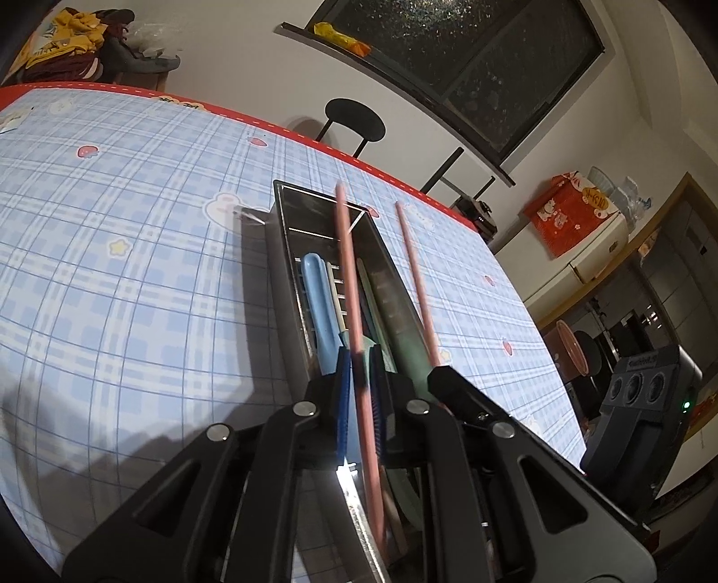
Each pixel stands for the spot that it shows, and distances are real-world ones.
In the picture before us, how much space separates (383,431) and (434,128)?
1404 mm

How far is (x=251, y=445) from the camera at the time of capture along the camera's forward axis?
0.069 metres

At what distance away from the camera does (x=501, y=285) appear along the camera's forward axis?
1.651ft

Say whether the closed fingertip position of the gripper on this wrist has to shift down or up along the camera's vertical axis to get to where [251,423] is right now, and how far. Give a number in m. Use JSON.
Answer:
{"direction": "down", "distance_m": 0.036}

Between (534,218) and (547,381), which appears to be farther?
(534,218)

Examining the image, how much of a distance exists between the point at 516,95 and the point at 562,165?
0.620 metres

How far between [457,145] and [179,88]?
1341 mm

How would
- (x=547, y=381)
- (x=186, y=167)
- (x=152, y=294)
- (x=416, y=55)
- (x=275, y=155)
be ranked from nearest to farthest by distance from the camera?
(x=152, y=294) < (x=186, y=167) < (x=275, y=155) < (x=547, y=381) < (x=416, y=55)

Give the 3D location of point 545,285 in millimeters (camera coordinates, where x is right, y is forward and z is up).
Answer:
(1170, 1461, 14)

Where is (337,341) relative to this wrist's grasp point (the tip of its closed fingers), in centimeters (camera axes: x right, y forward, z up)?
(-1.4, 5.1, -0.1)

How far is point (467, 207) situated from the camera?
123.9 centimetres

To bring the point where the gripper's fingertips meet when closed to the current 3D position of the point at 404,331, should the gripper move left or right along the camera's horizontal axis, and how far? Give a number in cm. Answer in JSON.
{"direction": "right", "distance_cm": 3.3}

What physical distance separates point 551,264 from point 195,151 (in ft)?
6.034

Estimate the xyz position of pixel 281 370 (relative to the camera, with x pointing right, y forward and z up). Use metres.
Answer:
(-0.046, 0.155, -0.049)

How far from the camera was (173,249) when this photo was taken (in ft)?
0.516

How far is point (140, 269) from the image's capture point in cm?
13.3

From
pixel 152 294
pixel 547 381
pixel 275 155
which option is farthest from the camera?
pixel 547 381

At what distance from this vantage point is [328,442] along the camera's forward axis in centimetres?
7.1

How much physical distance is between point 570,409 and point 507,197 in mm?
1610

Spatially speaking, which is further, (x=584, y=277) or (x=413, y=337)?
(x=584, y=277)

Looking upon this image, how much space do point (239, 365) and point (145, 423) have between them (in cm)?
6.6

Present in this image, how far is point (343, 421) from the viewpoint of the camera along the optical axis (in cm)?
7.9

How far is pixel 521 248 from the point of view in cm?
164.6

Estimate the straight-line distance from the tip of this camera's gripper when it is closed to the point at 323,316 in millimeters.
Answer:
65

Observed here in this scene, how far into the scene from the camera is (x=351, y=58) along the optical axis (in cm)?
80.9

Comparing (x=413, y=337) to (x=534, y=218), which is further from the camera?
(x=534, y=218)

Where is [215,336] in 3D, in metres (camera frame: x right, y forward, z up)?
(-0.083, 0.143, -0.028)
